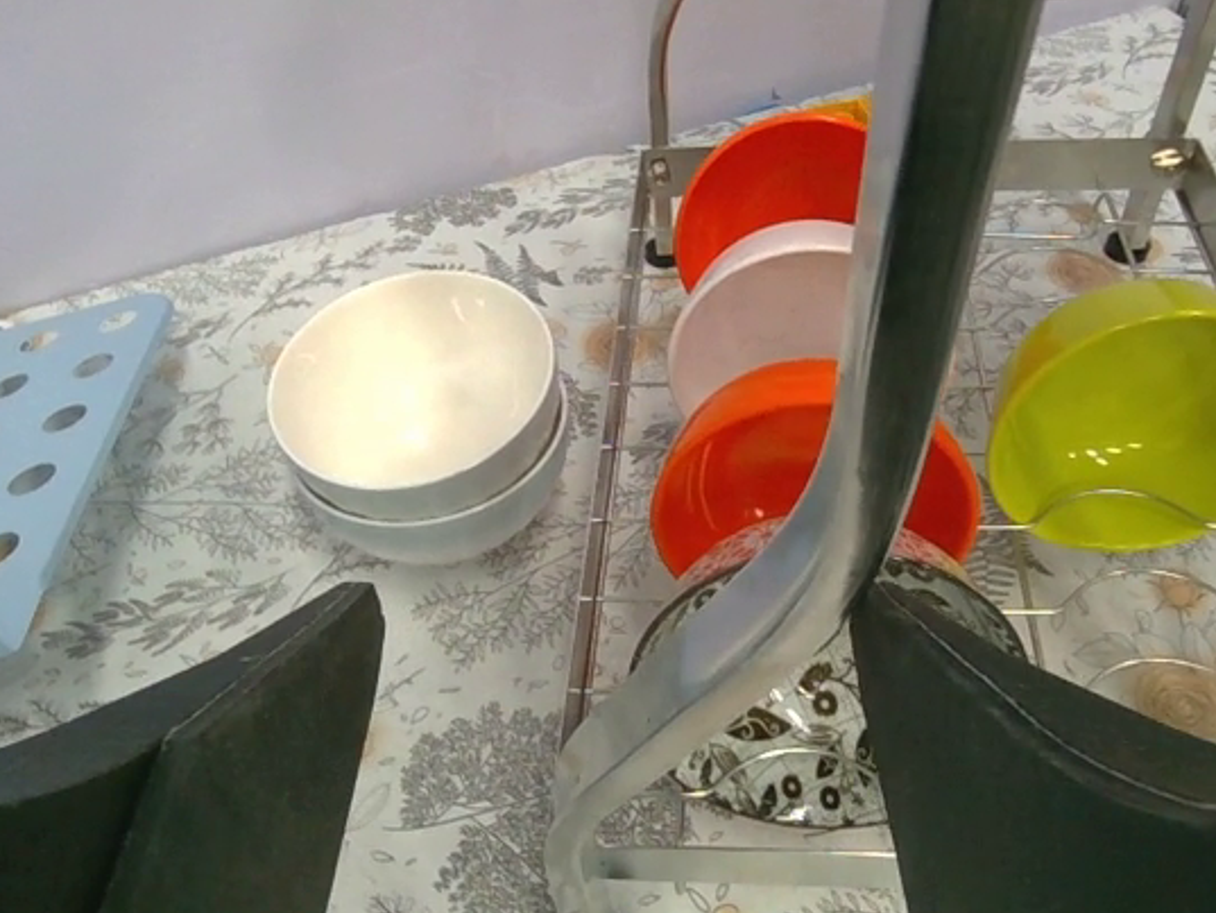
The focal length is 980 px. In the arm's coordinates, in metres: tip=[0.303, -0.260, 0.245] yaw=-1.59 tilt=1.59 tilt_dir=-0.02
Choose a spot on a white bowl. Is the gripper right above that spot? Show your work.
White bowl: at (449, 538)
Where the gripper would land: (637, 726)
Error right in the picture ≈ -0.082 m
Error up in the picture ≈ 0.150 m
Picture right, in the arm's axes = (cos(yaw), sin(yaw)) = (cos(-1.59), sin(-1.59)) = (-0.019, -1.000)
Picture up, in the arm's axes = (-sin(yaw), cos(yaw)) = (1.000, -0.019)
Move = error right × picture right + error up × picture up = -0.082 × (-0.019, -1.000) + 0.150 × (1.000, -0.019) = (0.152, 0.079) m
New position = tip + move = (0.303, -0.260) + (0.152, 0.079) = (0.455, -0.181) m
Distance to move = √(0.152² + 0.079²) = 0.171 m
Lined up (within 0.02 m)? 0.171 ≥ 0.02, so no
